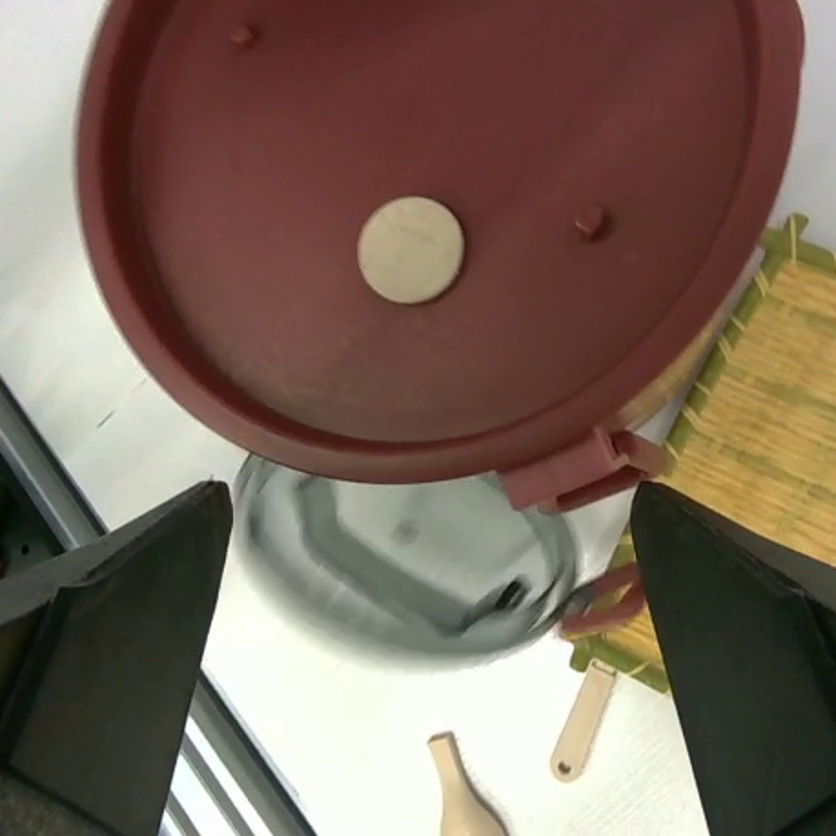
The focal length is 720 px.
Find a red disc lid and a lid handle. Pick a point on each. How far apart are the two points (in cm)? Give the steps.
Red disc lid: pixel (416, 212), depth ≈ 14.1 cm
Lid handle: pixel (609, 461), depth ≈ 12.9 cm
Offset across the image ≈ 6.0 cm
Depth offset = 14.1 - 12.9 = 1.2 cm
Distance = √(offset across the image² + depth offset²) = √(6.0² + 1.2²) = 6.1 cm
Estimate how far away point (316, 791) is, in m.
0.38
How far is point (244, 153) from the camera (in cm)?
15.5
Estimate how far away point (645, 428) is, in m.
0.34
